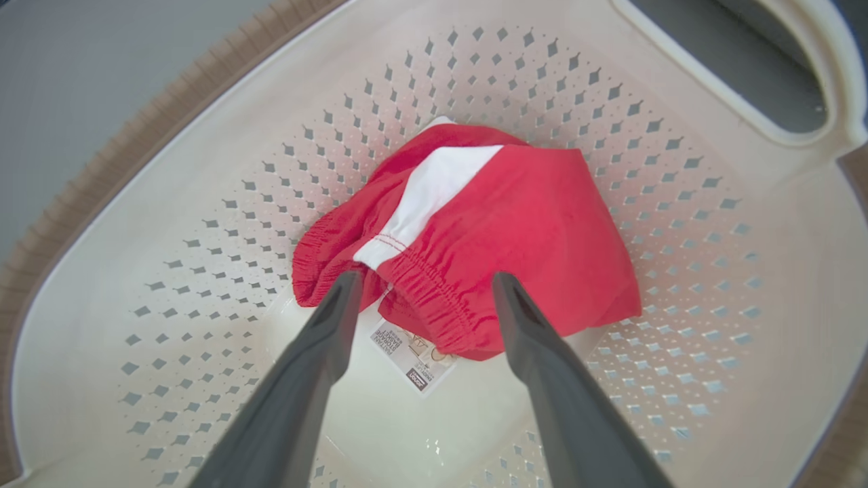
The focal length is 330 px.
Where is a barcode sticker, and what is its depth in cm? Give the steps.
Pixel: (414, 356)
Endpoints: (369, 337), (443, 378)
Span in pixels = √((443 − 369)² + (378 − 337)²) = 85 px
True span ≈ 6.1 cm
Distance = focal length × true span / span in pixels = 330 × 6.1 / 85 = 23.7 cm
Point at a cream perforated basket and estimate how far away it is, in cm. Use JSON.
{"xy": [203, 169], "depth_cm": 13.3}
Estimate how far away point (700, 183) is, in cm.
15.6
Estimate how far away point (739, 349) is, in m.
0.139
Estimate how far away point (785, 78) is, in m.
0.109
